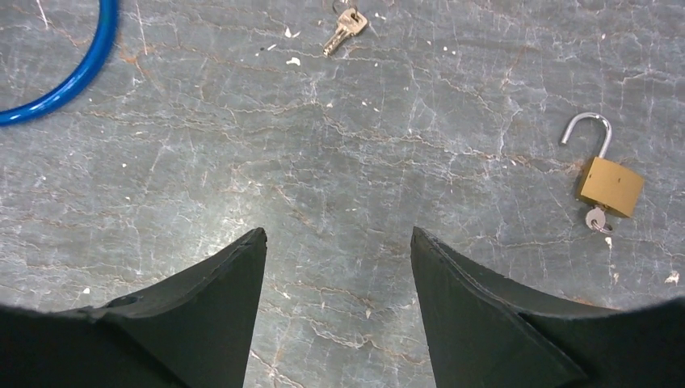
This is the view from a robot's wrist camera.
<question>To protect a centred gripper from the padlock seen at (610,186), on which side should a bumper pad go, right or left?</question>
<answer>right</answer>
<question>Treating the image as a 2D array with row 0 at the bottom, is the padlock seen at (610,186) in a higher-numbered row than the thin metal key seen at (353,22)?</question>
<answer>no</answer>
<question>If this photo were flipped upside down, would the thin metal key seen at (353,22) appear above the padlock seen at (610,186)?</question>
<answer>no</answer>
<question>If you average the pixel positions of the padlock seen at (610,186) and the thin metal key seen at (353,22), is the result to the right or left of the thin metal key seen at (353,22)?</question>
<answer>right</answer>
